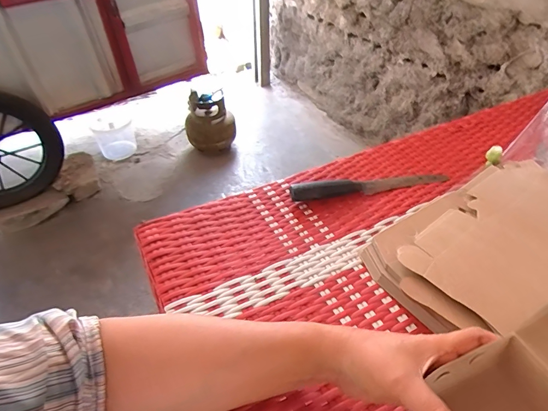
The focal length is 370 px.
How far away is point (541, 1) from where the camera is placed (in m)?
1.09

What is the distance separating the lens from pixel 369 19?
1716 mm

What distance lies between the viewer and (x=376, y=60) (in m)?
1.71

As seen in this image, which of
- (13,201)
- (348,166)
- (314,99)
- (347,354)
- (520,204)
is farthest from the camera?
(314,99)

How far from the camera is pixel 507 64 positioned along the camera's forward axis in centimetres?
123.0

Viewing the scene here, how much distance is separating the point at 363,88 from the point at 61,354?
184.6cm

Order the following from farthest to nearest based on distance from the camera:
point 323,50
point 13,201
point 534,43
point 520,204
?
1. point 323,50
2. point 13,201
3. point 534,43
4. point 520,204

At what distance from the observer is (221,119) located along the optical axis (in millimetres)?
1779

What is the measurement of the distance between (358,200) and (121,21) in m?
1.28

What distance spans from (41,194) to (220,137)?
2.655ft

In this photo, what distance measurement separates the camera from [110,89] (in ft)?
5.14

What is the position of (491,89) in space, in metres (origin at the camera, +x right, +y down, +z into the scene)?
(0.771, -0.410, 1.309)

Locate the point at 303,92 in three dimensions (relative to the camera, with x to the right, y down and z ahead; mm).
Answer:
(184, -706, 2298)

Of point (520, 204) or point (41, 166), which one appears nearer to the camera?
point (520, 204)

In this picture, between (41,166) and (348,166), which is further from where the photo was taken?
(41,166)

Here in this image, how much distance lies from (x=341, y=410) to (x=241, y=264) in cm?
19.2

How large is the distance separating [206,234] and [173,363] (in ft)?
0.68

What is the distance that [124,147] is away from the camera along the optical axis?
195.1 centimetres

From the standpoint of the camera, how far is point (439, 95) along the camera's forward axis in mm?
1487

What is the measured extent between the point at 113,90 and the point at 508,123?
1.45 m

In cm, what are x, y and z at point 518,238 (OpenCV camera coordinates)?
(29.3, 4.0, 44.2)

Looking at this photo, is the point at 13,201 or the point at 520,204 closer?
the point at 520,204

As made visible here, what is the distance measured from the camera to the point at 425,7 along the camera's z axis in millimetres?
1448
